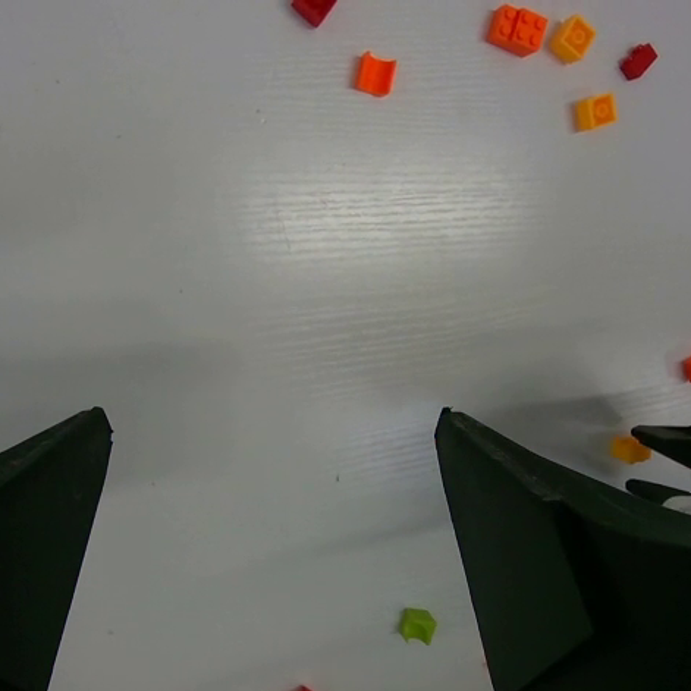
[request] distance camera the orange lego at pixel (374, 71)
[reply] 278 mm.
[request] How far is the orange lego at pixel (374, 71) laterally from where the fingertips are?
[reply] Right by 47 mm.
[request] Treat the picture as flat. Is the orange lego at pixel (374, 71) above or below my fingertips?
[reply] Above.
